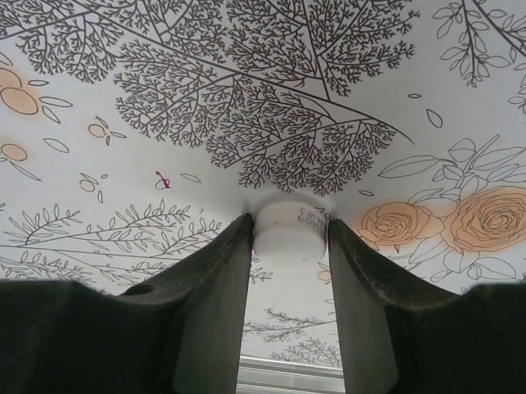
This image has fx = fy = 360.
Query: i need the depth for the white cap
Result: 13.6 cm
